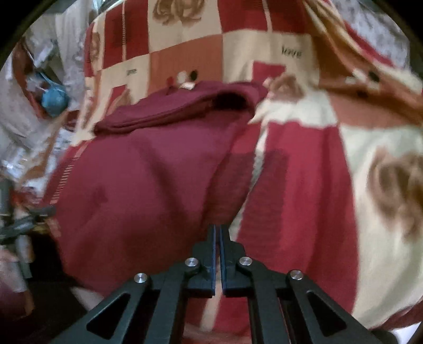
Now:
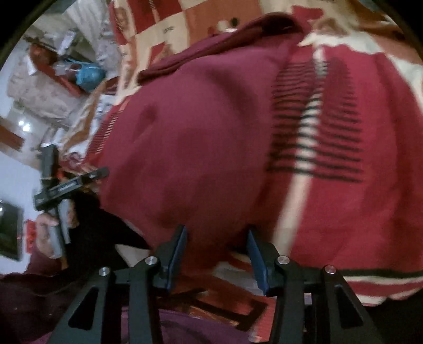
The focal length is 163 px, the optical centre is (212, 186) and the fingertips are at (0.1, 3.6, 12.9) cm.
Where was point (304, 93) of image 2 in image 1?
[238, 197]
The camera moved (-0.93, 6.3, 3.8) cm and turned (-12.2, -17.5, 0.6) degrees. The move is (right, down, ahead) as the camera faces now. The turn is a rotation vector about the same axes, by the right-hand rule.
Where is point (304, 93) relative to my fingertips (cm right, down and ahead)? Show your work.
Same point in image 1: (238, 197)
Lens distortion: too large to triangulate
Depth ≈ 11.4 cm
Right of the camera ≈ 8.4 cm
Down from the camera ≈ -8.6 cm
From the fingertips = (right, down, depth) − fingertips = (8.4, -8.6, 11.4) − (0.1, 3.6, 12.9) = (8.3, -12.2, -1.5) cm
Would the fingertips close on that exact spot? no
